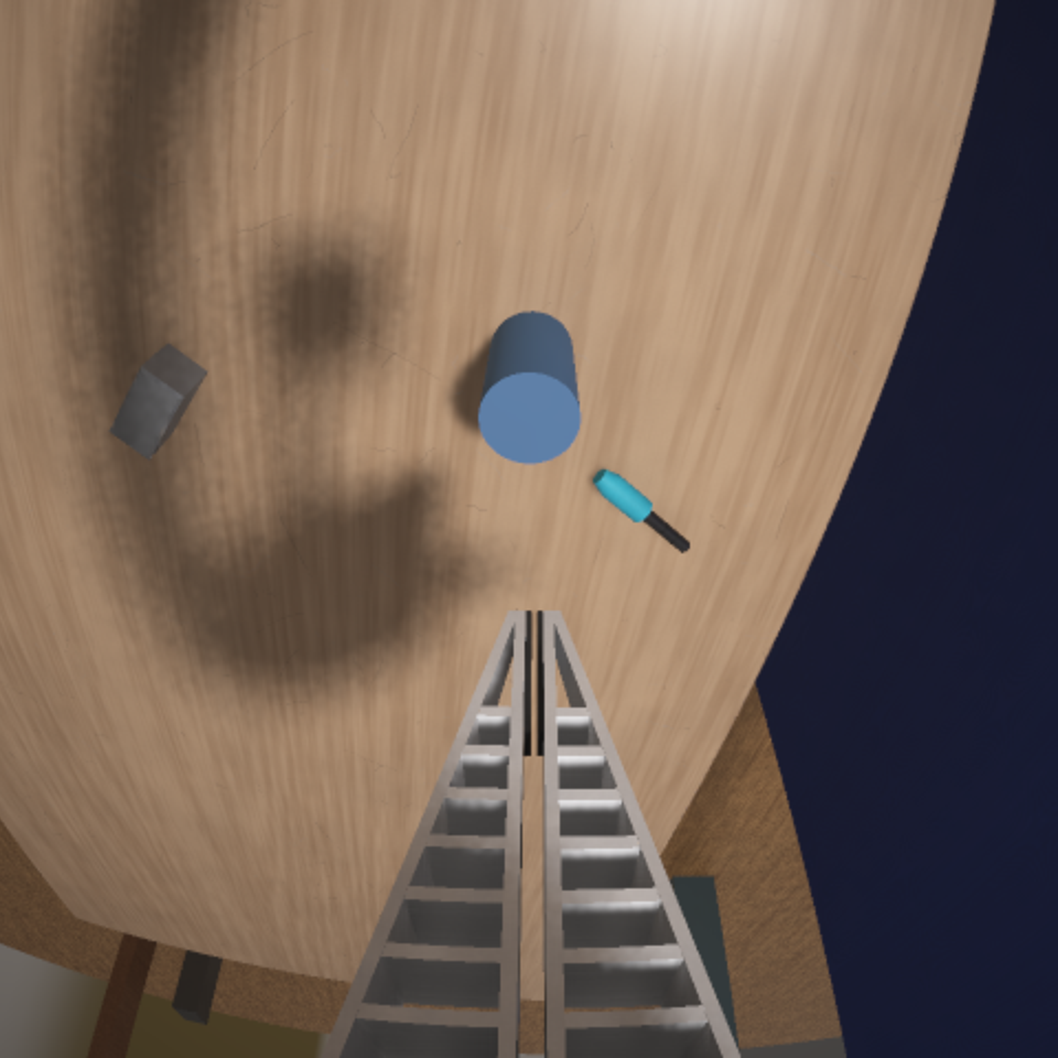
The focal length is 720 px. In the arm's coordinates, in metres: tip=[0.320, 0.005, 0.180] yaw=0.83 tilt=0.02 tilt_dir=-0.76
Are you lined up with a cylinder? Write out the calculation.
Cylinder: at (530, 389)
Where the gripper would land: (536, 409)
Offset right in the picture ≈ -0.002 m
Offset up in the picture ≈ 0.008 m
Picture right, in the arm's axes = (cos(yaw), sin(yaw)) = (cos(0.83), sin(0.83)) = (0.675, 0.738)
Picture up, in the arm's axes = (-sin(yaw), cos(yaw)) = (-0.738, 0.675)
Move = offset right × picture right + offset up × picture up = -0.002 × (0.675, 0.738) + 0.008 × (-0.738, 0.675) = (-0.007, 0.004) m
Goal = tip + move = (0.320, 0.005) + (-0.007, 0.004) = (0.313, 0.009) m
Distance to move = √((-0.007)² + 0.004²) = 0.008 m
Lined up (within 0.02 m)? 0.008 < 0.02, so yes
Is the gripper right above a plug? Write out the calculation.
Plug: at (635, 505)
Where the gripper would land: (536, 409)
Offset right in the picture ≈ 0.043 m
Offset up in the picture ≈ -0.069 m
Picture right, in the arm's axes = (cos(yaw), sin(yaw)) = (cos(0.83), sin(0.83)) = (0.675, 0.738)
Picture up, in the arm's axes = (-sin(yaw), cos(yaw)) = (-0.738, 0.675)
Move = offset right × picture right + offset up × picture up = 0.043 × (0.675, 0.738) + (-0.069) × (-0.738, 0.675) = (0.080, -0.015) m
Goal = tip + move = (0.320, 0.005) + (0.080, -0.015) = (0.400, -0.010) m
Distance to move = √(0.080² + (-0.015)²) = 0.081 m
Lined up (within 0.02 m)? 0.081 ≥ 0.02, so no
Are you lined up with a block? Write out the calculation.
Block: at (157, 400)
Where the gripper would land: (536, 409)
Offset right in the picture ≈ -0.152 m
Offset up in the picture ≈ -0.009 m
Picture right, in the arm's axes = (cos(yaw), sin(yaw)) = (cos(0.83), sin(0.83)) = (0.675, 0.738)
Picture up, in the arm's axes = (-sin(yaw), cos(yaw)) = (-0.738, 0.675)
Move = offset right × picture right + offset up × picture up = -0.152 × (0.675, 0.738) + (-0.009) × (-0.738, 0.675) = (-0.096, -0.118) m
Goal = tip + move = (0.320, 0.005) + (-0.096, -0.118) = (0.224, -0.113) m
Distance to move = √((-0.096)² + (-0.118)²) = 0.152 m
Lined up (within 0.02 m)? 0.152 ≥ 0.02, so no
